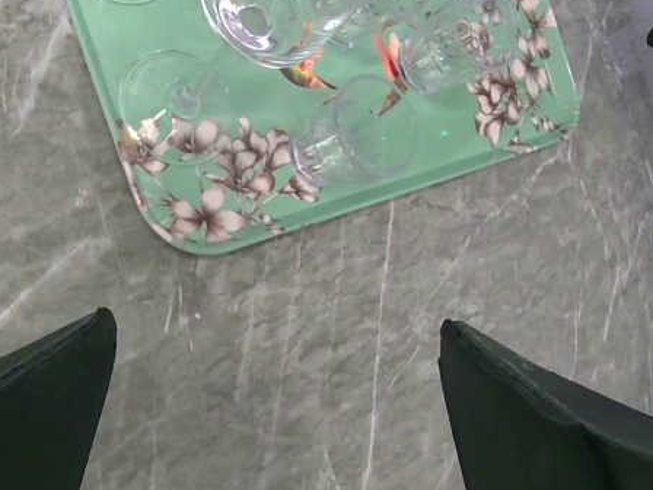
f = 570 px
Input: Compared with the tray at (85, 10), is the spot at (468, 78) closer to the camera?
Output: no
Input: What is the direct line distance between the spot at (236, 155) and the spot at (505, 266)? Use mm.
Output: 261 mm
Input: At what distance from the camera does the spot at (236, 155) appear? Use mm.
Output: 375 mm
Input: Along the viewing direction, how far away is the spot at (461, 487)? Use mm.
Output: 441 mm
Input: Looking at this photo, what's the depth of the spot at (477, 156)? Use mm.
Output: 499 mm
